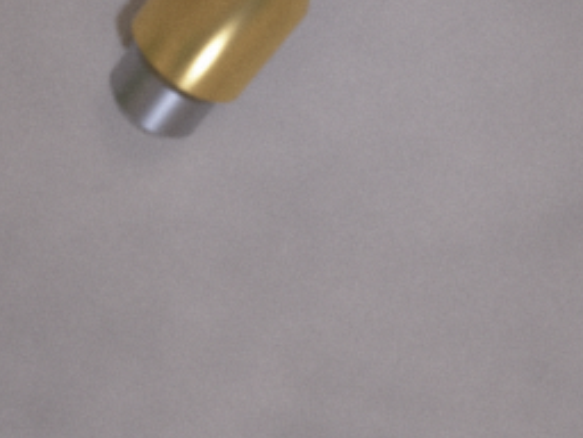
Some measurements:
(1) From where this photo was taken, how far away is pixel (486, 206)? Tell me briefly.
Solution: The z-distance from the camera to pixel (486, 206) is 0.209 m.
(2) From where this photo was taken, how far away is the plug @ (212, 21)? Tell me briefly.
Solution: The z-distance from the camera to the plug @ (212, 21) is 0.164 m.
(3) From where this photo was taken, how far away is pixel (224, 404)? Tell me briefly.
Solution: The z-distance from the camera to pixel (224, 404) is 0.245 m.
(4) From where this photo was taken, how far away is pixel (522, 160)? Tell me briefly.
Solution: The z-distance from the camera to pixel (522, 160) is 0.202 m.
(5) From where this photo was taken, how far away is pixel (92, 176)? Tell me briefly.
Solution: The z-distance from the camera to pixel (92, 176) is 0.210 m.
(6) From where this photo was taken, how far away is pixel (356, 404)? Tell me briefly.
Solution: The z-distance from the camera to pixel (356, 404) is 0.242 m.
